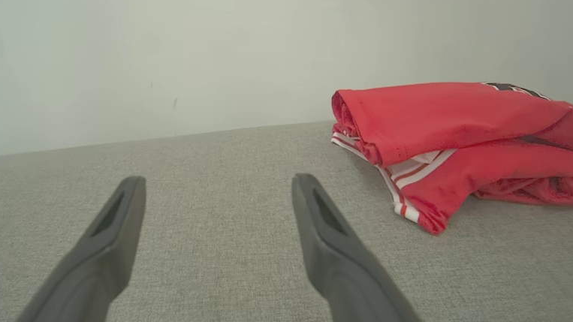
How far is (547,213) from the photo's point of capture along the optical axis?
11.75 inches

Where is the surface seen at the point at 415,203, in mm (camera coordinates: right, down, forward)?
(95, 31, 288)

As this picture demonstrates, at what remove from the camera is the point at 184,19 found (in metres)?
0.57

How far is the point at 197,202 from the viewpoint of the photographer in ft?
1.03

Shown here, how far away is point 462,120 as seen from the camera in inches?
11.76

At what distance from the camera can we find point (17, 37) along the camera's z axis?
54.2cm

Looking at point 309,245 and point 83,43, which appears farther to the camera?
point 83,43

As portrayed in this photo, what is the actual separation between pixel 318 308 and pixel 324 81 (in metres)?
0.47

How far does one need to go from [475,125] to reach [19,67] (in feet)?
2.14

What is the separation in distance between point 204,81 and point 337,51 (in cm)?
22.1

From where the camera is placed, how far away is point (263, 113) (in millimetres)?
645

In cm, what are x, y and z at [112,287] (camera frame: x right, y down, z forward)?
(-3.9, 2.8, 7.7)

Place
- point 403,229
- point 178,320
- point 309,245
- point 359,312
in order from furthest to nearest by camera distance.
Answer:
point 403,229 → point 178,320 → point 309,245 → point 359,312

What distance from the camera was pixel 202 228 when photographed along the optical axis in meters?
0.28

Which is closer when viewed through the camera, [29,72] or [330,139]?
[330,139]

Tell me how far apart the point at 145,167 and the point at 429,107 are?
27.9 centimetres

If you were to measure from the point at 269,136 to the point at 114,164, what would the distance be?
0.18m

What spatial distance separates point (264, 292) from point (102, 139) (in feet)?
1.72

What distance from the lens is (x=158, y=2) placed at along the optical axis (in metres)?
0.55

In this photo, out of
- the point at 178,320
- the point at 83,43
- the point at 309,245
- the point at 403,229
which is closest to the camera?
the point at 309,245

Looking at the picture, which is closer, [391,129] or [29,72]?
[391,129]

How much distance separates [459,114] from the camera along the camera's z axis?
1.018 feet

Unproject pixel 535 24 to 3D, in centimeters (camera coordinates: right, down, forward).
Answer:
(38.7, -21.4, 63.3)
